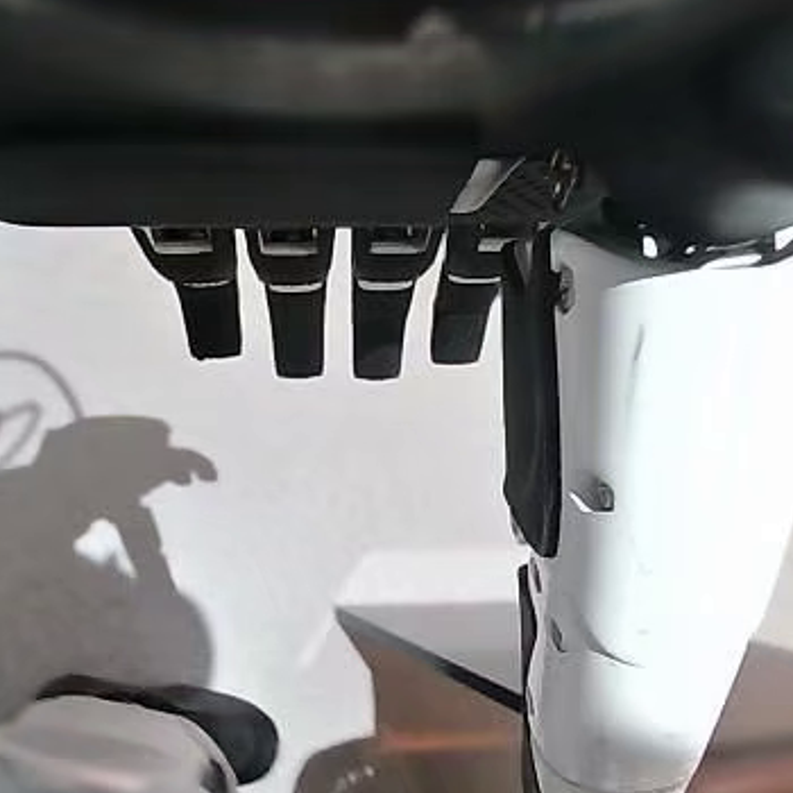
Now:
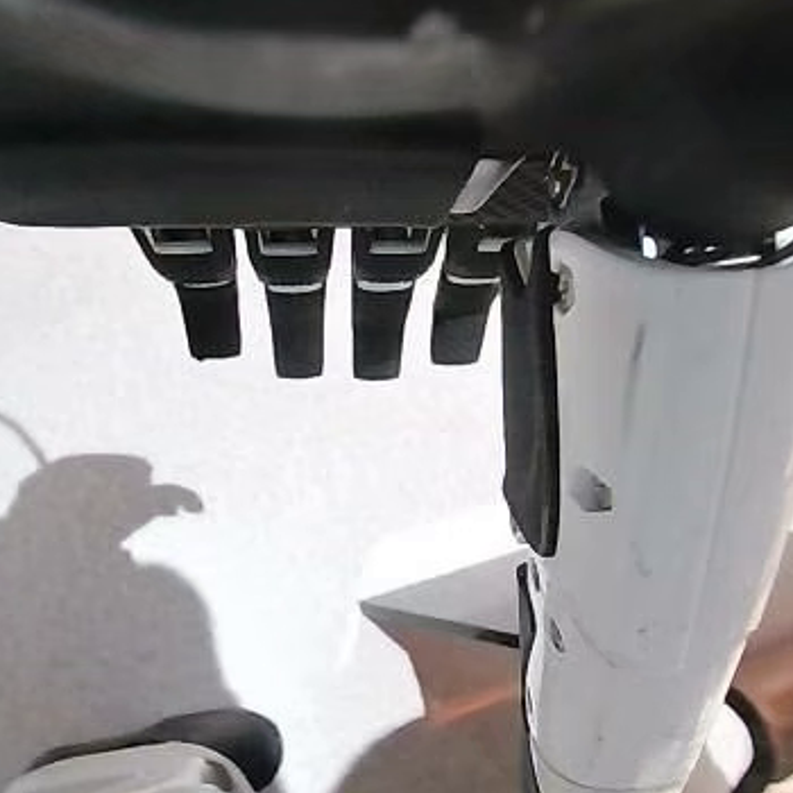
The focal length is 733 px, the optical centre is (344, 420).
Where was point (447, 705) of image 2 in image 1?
[397, 734]
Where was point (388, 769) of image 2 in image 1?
[323, 778]
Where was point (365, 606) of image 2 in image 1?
[340, 612]
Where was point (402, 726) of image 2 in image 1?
[351, 742]
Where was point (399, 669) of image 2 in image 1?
[360, 684]
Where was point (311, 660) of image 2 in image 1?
[273, 647]
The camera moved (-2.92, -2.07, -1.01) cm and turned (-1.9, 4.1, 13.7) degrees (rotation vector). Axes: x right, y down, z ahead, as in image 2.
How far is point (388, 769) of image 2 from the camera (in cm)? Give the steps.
In image 1: (323, 778)
Lens distortion: small
Without the rotation = (323, 778) rotated by (1.9, -4.1, -13.7) degrees = (353, 750)
Disparity in x = 353 − 388 = -35 px
Pixels from centre = 353 − 344 = 9 px
Depth = (focal length × move right − pixels from centre × move ahead) / disparity = (733 × (-2.92) − 9 × (-1.01)) / (-35) = (-2140.36 − (-9.09)) / (-35) = -2131.27 / (-35) = 60.9 cm
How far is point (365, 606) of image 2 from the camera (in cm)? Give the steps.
In image 1: (340, 612)
Lens distortion: small
Without the rotation = (340, 612) rotated by (1.9, -4.1, -13.7) degrees = (331, 588)
Disparity in x = 331 − 365 = -34 px
Pixels from centre = 331 − 344 = -13 px
Depth = (focal length × move right − pixels from centre × move ahead) / disparity = (733 × (-2.92) − (-13) × (-1.01)) / (-34) = (-2140.36 − 13.13) / (-34) = -2153.49 / (-34) = 63.3 cm
